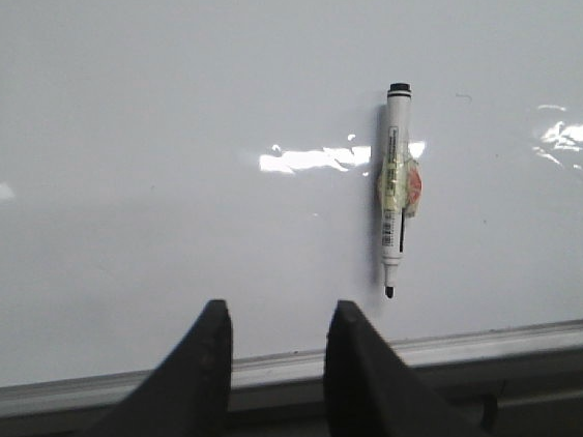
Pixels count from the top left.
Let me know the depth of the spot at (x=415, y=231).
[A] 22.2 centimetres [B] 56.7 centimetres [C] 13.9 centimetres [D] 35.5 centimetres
D
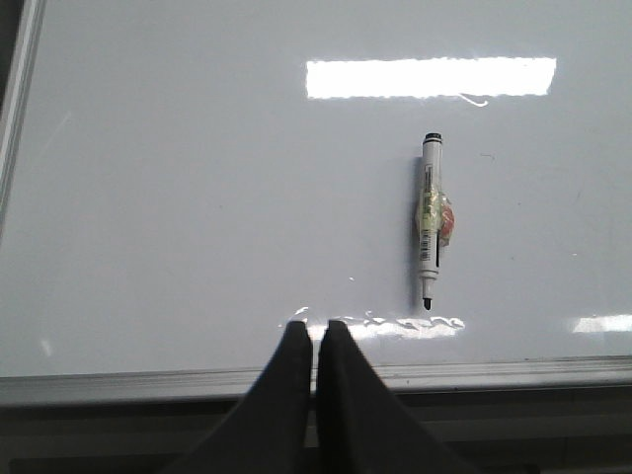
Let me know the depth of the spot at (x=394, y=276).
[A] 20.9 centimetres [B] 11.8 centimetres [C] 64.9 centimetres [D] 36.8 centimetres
D
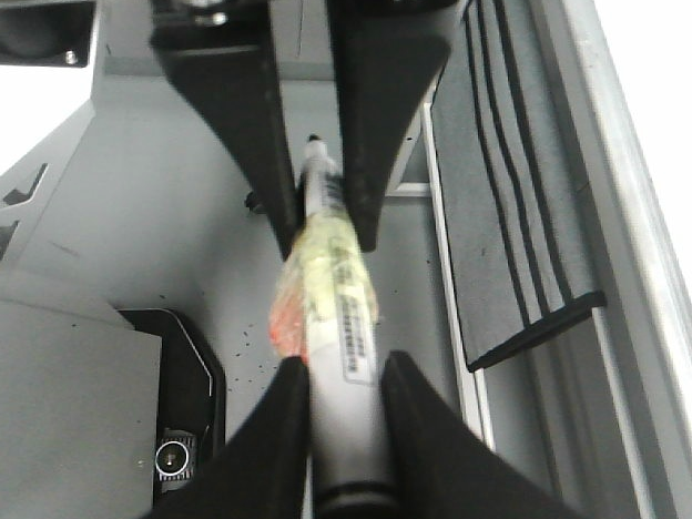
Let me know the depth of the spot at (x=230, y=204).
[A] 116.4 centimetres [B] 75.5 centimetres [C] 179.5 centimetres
A
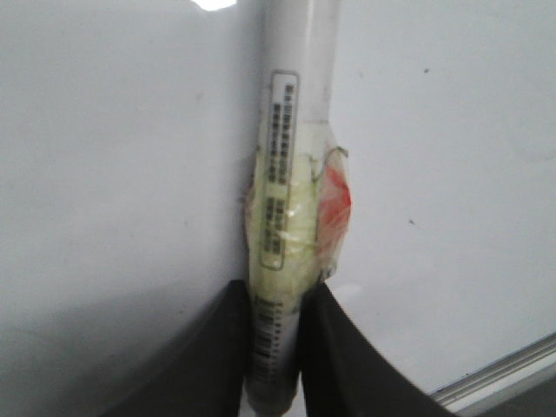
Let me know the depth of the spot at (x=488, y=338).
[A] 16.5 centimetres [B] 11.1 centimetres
A
